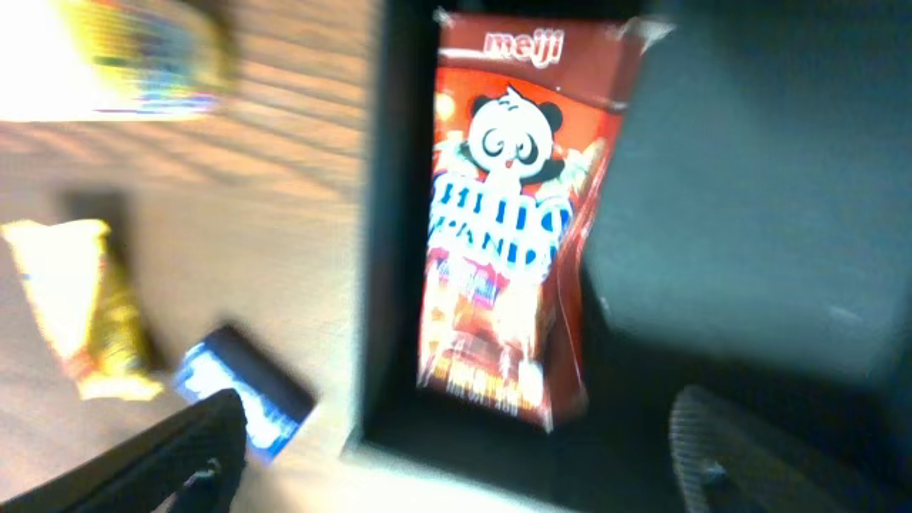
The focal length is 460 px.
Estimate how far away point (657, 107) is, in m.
0.184
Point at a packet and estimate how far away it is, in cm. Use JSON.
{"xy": [74, 282], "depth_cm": 27.1}
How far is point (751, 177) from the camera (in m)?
0.181
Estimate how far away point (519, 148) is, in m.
0.151
